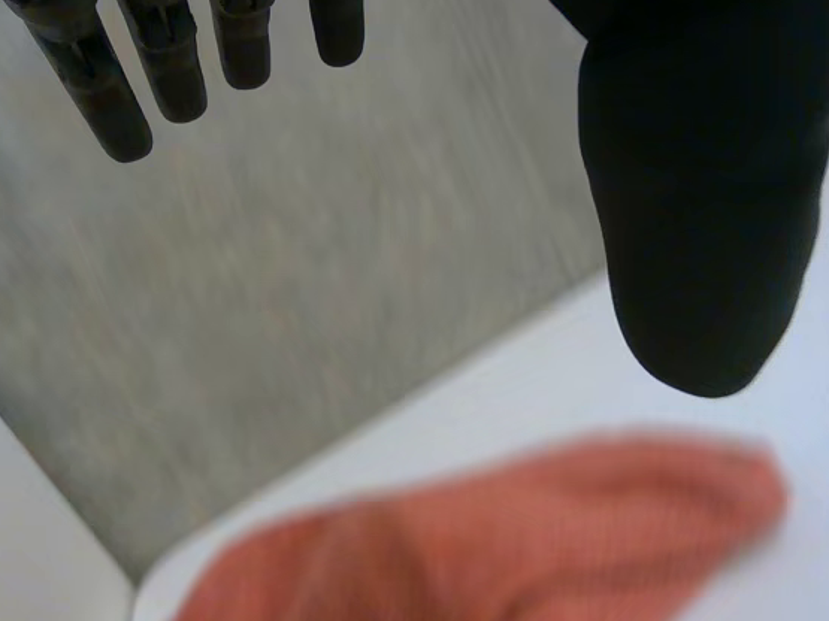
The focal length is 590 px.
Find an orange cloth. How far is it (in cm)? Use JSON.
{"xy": [507, 557], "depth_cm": 29.2}
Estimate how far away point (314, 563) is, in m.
0.377
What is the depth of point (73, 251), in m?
0.523
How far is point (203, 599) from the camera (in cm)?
40.5
